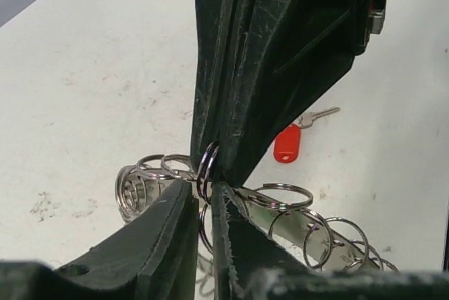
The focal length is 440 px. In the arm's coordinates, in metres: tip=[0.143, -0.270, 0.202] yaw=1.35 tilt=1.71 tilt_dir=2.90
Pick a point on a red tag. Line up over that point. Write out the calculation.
Red tag: pixel (286, 153)
Spot straight below the gripper: (201, 188)
Error right in the image ≈ 0.039 m
Error up in the image ≈ 0.198 m
Image right, in the arm's axes = (cos(yaw), sin(yaw)) = (cos(1.35), sin(1.35)) = (0.219, 0.976)
Image up, in the arm's axes = (-sin(yaw), cos(yaw)) = (-0.976, 0.219)
Move = error right · image right + error up · image up = 0.039 · (0.219, 0.976) + 0.198 · (-0.976, 0.219) = (-0.185, 0.081) m
Target = tip + move = (0.143, -0.270) + (-0.185, 0.081) = (-0.042, -0.189) m
Distance to move = √((-0.185)² + 0.081²) = 0.202 m
Already lined up (within 0.02 m)? 0.202 ≥ 0.02, so no
